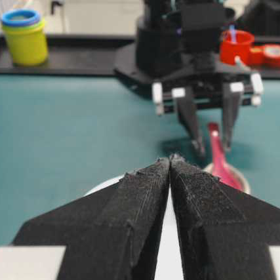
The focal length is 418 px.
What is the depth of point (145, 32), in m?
0.668
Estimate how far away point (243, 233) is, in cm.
6.5
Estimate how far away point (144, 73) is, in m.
0.681
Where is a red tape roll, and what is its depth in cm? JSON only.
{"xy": [275, 56], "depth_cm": 75.0}
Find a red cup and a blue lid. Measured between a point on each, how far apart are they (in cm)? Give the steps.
Red cup: at (236, 46), depth ≈ 72.6 cm
Blue lid: at (8, 21), depth ≈ 68.3 cm
Difference across the image ≈ 38.3 cm
Depth difference = 72.6 − 68.3 = 4.3 cm
Total distance = √(difference across the image² + depth difference²) = √(38.3² + 4.3²) = 38.5 cm
